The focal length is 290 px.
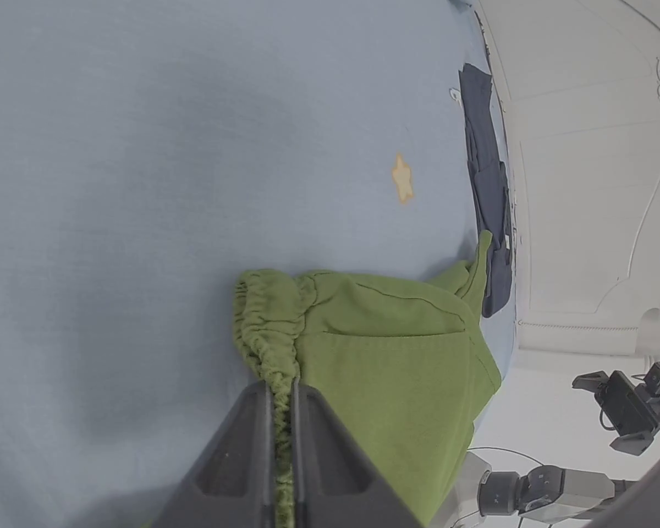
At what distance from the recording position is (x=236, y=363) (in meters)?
0.11

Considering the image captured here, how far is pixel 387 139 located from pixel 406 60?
117 mm

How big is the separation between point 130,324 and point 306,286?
0.07 metres

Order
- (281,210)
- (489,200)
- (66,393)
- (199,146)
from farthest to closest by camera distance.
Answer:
(489,200) > (281,210) > (199,146) > (66,393)

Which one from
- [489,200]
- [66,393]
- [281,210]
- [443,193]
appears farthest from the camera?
[489,200]

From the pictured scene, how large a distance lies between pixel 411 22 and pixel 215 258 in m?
0.35

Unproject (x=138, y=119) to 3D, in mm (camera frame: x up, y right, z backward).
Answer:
(48, -63, -74)

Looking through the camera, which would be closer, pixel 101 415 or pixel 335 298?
pixel 101 415

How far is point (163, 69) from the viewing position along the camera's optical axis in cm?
7.8

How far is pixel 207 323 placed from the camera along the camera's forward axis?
9.9cm

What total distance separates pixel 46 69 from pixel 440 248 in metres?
0.30

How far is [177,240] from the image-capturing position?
0.09 meters

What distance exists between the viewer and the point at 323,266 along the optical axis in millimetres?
147

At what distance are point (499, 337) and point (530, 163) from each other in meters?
0.51

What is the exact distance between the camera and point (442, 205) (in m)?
0.28

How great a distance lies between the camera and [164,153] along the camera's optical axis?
0.271ft

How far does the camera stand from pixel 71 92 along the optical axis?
5.6 centimetres

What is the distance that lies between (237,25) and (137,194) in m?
0.09

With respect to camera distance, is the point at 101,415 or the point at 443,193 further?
the point at 443,193

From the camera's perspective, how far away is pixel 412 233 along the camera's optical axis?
0.744 ft

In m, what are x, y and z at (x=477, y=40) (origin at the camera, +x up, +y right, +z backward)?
(0.605, 0.441, -0.629)

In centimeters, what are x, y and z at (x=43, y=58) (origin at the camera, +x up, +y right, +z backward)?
(6.3, -8.7, -4.6)
